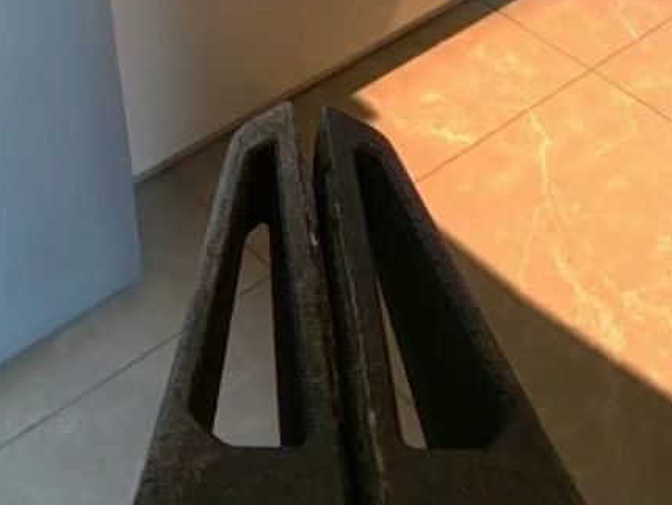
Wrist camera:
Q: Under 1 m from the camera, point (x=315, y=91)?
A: No
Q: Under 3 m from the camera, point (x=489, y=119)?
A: Yes
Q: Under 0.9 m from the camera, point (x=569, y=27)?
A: No
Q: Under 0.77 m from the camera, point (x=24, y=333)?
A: No
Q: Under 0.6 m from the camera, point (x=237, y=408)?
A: No
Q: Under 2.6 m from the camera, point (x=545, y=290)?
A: Yes
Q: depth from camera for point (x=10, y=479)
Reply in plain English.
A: From where the picture was taken, point (x=10, y=479) is about 1.03 m away.
